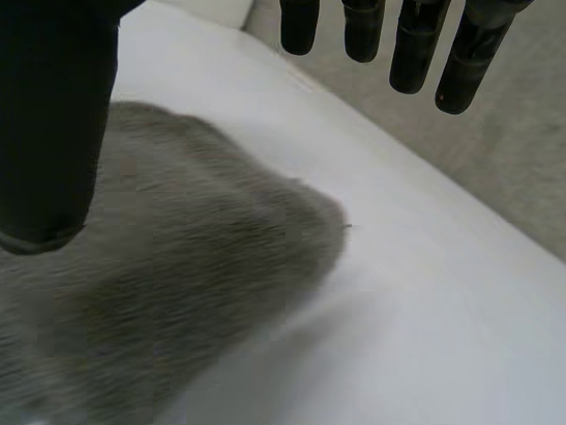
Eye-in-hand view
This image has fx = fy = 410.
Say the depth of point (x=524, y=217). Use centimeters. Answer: 64.3 cm
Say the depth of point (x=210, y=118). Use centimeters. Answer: 43.3 cm
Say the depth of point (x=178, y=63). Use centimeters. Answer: 52.9 cm
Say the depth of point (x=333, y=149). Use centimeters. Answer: 53.1 cm
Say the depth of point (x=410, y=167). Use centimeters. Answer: 64.3 cm
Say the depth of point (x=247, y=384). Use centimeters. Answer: 20.1 cm
